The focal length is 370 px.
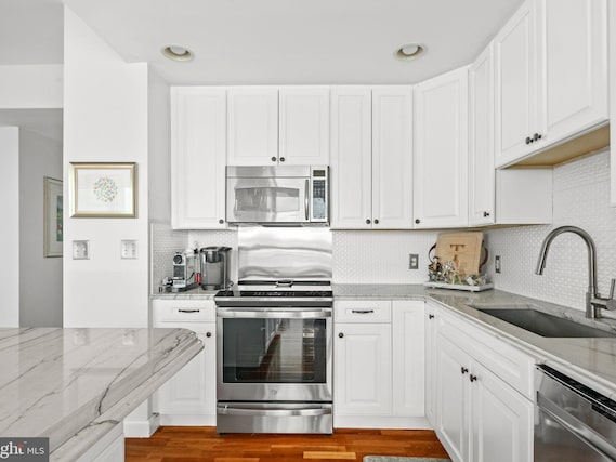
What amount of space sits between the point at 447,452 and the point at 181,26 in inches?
111

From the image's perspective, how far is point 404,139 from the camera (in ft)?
8.96

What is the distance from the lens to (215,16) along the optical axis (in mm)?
1970

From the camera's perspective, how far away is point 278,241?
305cm

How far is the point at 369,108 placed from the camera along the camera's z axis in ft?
9.02

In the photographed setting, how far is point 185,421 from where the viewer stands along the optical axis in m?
2.53

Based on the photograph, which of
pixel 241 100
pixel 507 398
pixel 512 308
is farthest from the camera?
pixel 241 100

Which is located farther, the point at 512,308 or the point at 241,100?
the point at 241,100

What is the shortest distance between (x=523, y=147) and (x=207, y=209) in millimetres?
2087

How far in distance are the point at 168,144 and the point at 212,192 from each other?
476mm

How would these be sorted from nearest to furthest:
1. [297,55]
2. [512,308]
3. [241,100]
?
[512,308]
[297,55]
[241,100]

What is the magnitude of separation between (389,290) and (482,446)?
3.86ft

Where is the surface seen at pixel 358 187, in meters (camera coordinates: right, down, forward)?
(0.38, -0.32, 2.75)

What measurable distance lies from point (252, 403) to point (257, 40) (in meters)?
2.24

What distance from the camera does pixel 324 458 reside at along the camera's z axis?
2162 mm

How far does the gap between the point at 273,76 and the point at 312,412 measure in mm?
2295

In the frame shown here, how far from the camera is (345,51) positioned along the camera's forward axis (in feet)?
7.52

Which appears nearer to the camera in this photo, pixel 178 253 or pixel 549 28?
pixel 549 28

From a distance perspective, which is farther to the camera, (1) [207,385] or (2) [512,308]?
(1) [207,385]

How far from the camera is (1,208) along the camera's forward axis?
378 centimetres

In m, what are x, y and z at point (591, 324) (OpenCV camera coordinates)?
(1.18, 0.39, 1.51)

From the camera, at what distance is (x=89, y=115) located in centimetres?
249

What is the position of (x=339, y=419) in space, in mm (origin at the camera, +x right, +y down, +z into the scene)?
(210, 1249, 2465)
